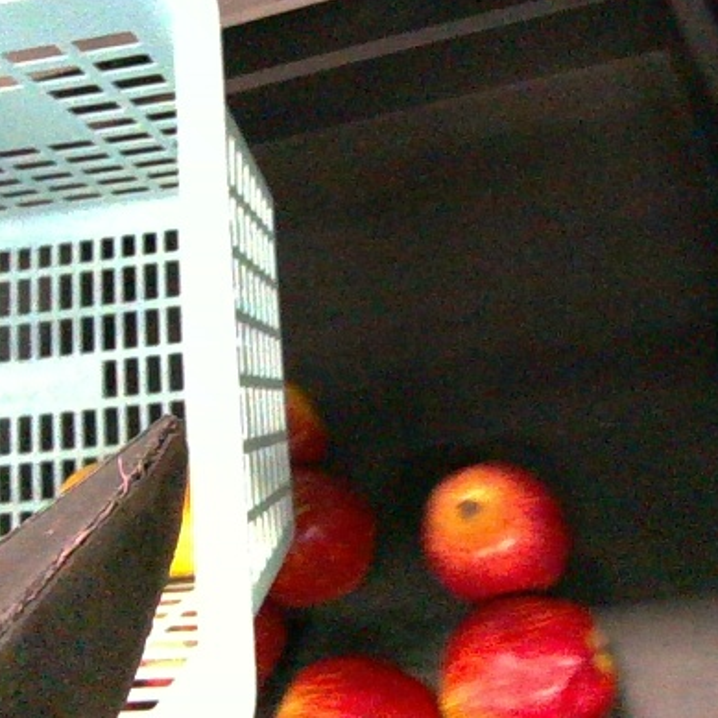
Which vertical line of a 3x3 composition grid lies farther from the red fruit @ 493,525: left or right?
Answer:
left
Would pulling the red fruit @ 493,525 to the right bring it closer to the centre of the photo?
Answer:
no
